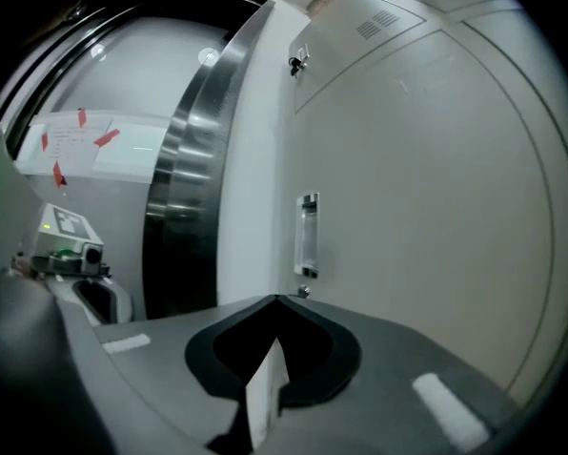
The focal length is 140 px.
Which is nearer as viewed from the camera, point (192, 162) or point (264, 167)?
point (192, 162)

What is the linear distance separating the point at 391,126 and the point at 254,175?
21.4cm

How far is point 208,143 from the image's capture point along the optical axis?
0.195m

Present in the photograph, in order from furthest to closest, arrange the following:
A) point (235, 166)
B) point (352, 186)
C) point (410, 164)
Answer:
1. point (235, 166)
2. point (352, 186)
3. point (410, 164)

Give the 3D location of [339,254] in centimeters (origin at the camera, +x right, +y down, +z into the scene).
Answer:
(5.8, 2.8, 14.3)

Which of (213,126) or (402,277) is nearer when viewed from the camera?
(402,277)

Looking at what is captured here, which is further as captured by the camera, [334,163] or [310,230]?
[310,230]

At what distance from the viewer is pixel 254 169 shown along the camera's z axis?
0.820 ft

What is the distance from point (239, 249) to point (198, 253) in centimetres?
6.5

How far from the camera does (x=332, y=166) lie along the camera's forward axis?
0.519ft

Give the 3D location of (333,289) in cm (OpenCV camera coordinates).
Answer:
(5.3, 6.7, 14.5)

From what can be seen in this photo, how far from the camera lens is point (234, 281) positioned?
8.67 inches

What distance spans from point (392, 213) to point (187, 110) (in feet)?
1.052

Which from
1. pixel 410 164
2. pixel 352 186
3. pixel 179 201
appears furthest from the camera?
pixel 179 201

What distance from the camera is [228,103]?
211 millimetres

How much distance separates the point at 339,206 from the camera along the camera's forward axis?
0.482 feet

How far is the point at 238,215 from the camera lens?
0.230 meters

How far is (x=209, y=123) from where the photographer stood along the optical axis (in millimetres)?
194

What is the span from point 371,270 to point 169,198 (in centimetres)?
25.4

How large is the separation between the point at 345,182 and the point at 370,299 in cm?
11.6

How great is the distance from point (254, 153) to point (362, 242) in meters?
0.238

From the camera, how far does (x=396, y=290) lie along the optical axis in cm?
9.2

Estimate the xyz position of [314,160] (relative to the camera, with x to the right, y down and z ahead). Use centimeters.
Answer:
(4.2, -9.1, 18.3)
